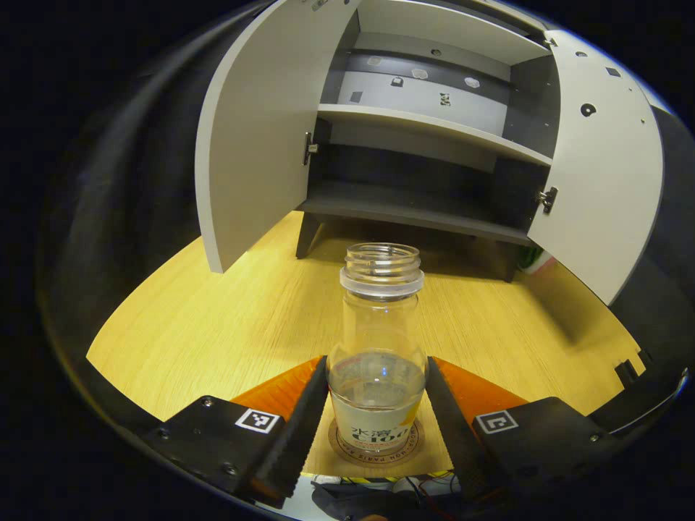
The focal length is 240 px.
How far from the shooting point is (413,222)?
34.7cm

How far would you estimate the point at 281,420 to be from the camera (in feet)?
0.232

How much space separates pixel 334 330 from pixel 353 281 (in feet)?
0.620

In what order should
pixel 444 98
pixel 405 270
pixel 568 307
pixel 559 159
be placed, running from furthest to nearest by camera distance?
1. pixel 444 98
2. pixel 568 307
3. pixel 559 159
4. pixel 405 270

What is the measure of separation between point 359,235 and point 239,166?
1.163ft

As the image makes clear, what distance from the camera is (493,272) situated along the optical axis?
1.365 ft

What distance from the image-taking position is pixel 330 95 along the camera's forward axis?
39.8 centimetres

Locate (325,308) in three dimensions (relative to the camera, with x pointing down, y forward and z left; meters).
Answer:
(0.072, 0.302, 0.030)

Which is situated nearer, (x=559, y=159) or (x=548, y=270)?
(x=559, y=159)

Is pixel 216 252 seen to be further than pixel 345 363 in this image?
Yes

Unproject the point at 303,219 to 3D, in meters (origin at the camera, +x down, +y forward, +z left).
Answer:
(-0.077, 0.379, 0.075)

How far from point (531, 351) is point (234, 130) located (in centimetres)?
45.0

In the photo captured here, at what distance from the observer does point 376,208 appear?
353mm

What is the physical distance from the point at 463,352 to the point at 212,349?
0.306 m

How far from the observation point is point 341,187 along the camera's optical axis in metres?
0.465

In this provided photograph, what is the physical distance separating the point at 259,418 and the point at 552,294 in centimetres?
56.4

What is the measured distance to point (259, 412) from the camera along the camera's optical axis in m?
0.072

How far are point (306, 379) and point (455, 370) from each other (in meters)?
0.088

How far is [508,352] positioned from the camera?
23.6 cm

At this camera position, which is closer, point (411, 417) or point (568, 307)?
point (411, 417)

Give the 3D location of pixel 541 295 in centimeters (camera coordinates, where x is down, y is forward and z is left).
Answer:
(8.3, 35.3, -40.0)

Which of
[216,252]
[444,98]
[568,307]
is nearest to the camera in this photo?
[216,252]

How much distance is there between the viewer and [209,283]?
318mm
